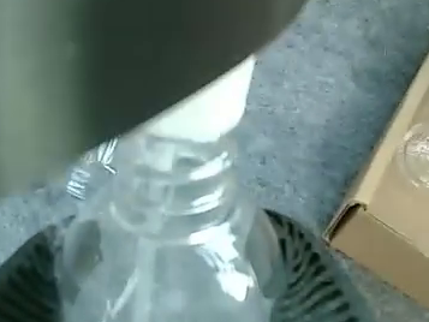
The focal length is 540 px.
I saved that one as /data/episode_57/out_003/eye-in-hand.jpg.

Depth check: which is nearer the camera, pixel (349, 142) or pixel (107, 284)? Pixel (107, 284)
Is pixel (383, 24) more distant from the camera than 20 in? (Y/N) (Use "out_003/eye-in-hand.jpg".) N
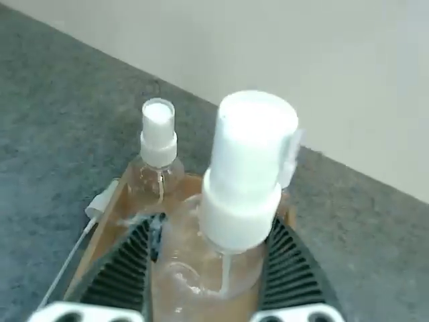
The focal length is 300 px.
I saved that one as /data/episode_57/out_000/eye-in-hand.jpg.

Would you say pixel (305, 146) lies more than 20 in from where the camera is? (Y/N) N
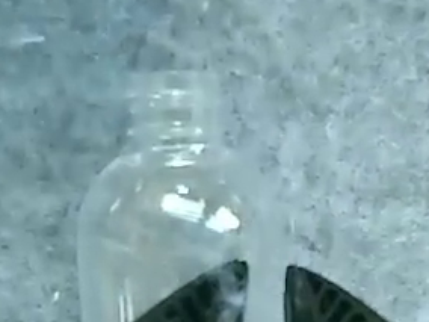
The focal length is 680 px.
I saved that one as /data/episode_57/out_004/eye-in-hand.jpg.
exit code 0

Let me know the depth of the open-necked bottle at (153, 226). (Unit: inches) 6.2 in
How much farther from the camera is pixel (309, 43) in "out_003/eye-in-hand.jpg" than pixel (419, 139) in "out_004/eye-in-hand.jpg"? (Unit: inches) 4.5 in
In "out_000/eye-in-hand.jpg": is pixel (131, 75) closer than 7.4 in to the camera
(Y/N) N
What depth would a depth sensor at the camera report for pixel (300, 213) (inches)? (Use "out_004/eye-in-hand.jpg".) 6.5 in
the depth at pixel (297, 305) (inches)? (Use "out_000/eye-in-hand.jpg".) 3.2 in
